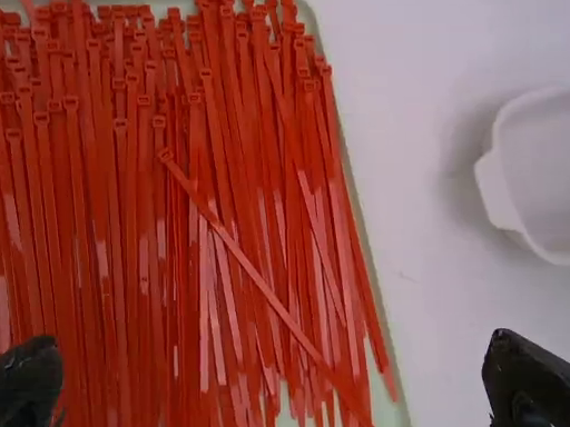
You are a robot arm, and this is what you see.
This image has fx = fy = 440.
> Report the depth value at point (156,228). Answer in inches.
11.4 in.
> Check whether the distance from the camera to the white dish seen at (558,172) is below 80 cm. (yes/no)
Yes.
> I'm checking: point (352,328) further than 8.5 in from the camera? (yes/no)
Yes.
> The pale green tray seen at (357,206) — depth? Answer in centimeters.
34.1 cm.
